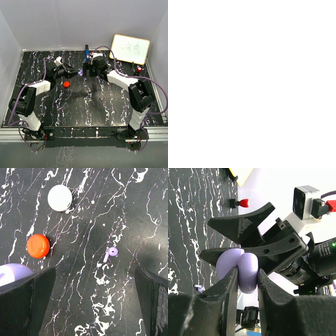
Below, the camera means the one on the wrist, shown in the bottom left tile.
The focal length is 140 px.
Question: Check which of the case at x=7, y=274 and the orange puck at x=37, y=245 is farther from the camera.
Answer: The orange puck is the farther one.

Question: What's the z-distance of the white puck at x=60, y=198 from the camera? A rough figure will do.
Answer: Depth: 26 cm.

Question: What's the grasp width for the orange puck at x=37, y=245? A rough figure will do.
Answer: Approximately 5 cm.

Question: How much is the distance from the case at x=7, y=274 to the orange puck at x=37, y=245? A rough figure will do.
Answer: Estimated: 19 cm.

